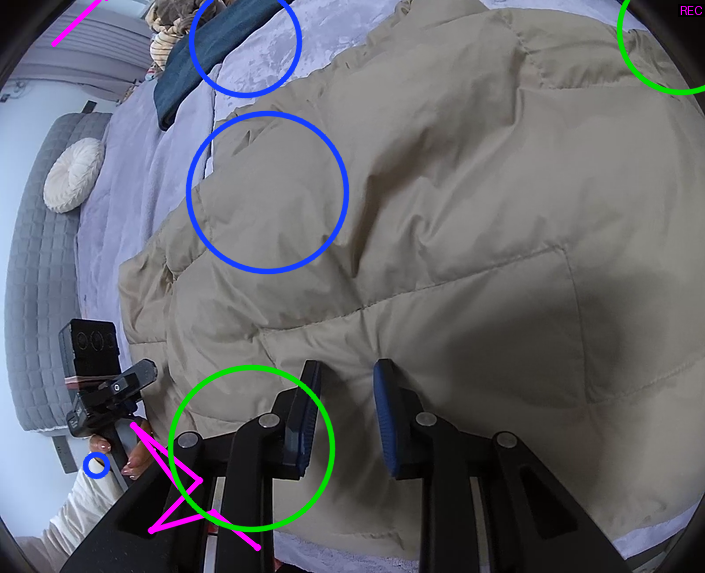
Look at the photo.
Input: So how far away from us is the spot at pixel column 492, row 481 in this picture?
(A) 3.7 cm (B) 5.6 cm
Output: B
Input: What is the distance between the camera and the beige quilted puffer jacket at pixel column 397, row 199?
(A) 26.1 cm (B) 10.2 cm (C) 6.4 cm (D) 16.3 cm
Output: B
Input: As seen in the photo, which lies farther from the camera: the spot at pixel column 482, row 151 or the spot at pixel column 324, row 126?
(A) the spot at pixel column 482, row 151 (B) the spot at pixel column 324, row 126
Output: B
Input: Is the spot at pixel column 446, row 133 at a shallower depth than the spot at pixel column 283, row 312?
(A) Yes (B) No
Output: A
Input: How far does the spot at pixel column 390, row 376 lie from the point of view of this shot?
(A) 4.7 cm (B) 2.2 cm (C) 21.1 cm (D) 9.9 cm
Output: D
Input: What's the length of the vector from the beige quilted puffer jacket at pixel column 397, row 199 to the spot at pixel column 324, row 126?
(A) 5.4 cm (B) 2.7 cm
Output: A
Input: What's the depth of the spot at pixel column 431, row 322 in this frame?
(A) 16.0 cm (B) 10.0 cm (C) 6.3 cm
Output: B
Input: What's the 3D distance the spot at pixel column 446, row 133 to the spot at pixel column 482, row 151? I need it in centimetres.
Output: 1.6 cm
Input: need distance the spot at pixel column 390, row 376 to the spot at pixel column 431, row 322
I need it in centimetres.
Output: 2.6 cm
